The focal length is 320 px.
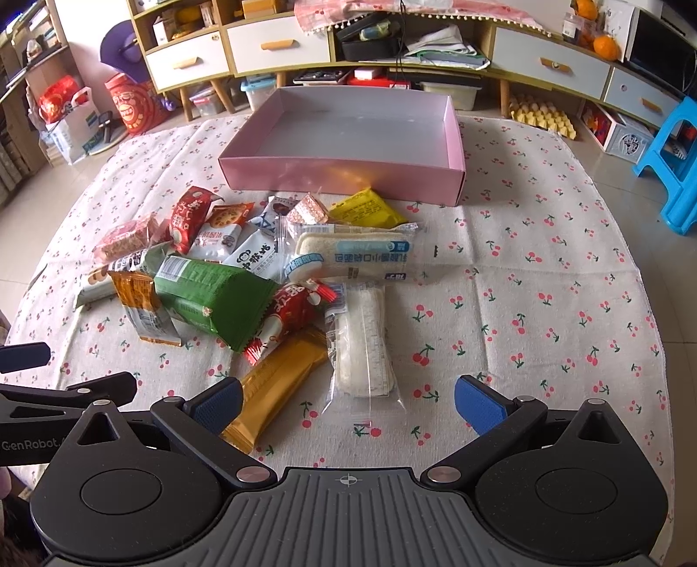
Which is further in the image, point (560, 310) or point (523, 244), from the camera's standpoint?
point (523, 244)

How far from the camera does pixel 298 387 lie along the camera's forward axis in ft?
0.71

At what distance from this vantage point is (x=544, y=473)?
50mm

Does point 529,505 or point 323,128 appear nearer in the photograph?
point 529,505

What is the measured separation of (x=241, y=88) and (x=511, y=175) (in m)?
1.15

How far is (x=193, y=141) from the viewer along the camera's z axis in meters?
0.42

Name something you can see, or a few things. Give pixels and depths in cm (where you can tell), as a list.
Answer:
- golden bar (278, 383): 21.1 cm
- clear-wrapped white cake (364, 349)

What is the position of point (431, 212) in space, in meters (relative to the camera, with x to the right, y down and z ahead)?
(0.079, -0.086, 0.304)

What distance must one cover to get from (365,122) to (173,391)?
1.294ft

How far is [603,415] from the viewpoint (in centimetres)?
6.6

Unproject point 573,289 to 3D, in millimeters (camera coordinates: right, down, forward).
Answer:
(203, -10, 246)

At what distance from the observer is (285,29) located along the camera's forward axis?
0.79m

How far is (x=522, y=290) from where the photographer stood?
0.25m

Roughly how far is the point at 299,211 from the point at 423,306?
128 mm

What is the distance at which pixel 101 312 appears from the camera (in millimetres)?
264

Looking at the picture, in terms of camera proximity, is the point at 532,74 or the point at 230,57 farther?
the point at 230,57

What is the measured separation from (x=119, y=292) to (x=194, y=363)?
8.4 cm

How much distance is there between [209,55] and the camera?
865 mm
